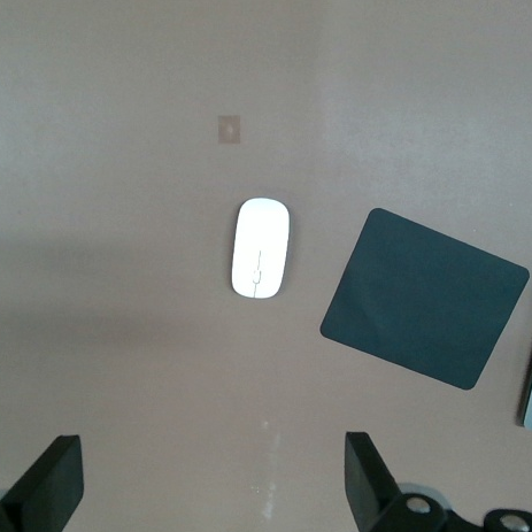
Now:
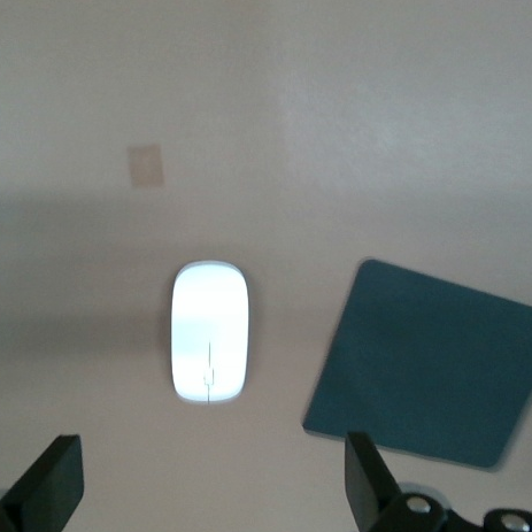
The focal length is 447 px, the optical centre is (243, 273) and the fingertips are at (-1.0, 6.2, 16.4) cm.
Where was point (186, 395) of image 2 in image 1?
[239, 291]
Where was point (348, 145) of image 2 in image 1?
[367, 125]
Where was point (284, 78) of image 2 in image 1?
[327, 77]
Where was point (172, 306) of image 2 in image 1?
[237, 224]
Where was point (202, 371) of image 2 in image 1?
[253, 273]
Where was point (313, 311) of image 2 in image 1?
[334, 242]
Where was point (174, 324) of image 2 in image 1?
[236, 239]
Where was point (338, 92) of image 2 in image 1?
[363, 89]
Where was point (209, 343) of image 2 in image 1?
[260, 251]
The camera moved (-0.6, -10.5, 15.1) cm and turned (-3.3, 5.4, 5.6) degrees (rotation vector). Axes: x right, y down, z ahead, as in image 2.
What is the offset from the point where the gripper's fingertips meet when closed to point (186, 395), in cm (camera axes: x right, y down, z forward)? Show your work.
In image 1: (239, 291)
Lens distortion: small
Corrected for the turn = (239, 291) rotated by (3.3, -5.4, -5.6) degrees = (197, 268)
Disparity in y = 268 - 395 = -127 px
Pixels from centre = 268 - 273 = -5 px
Depth = (focal length × move down - pixels from centre × move ahead) / disparity = (447 × (-10.5) - (-5) × 15.1) / (-127) = (-4693.5 - (-75.5)) / (-127) = -4618 / (-127) = 36.4 cm
Right of the camera = (x - centre x) × depth / focal length = (186 - 243) × 36.4 / 447 = -4.6 cm
Down from the camera = (y - centre y) × depth / focal length = (395 - 273) × 36.4 / 447 = 9.9 cm
Offset = (right, down, depth) - fingertips = (-4.6, 9.9, 36.4) - (-1.0, 6.2, 16.4) = (-3.6, 3.7, 20.0) cm
Is that point where the fingertips would close? no
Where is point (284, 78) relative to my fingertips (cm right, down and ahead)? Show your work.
In image 1: (327, 77)
Lens distortion: small, but the parallax is too slight for a reliable depth
Depth ≈ 32.2 cm
Right of the camera ≈ 2.9 cm
Down from the camera ≈ -14.2 cm
Offset = (right, down, depth) - fingertips = (2.9, -14.2, 32.2) - (-1.0, 6.2, 16.4) = (3.9, -20.4, 15.8) cm
Is that point where the fingertips would close? no
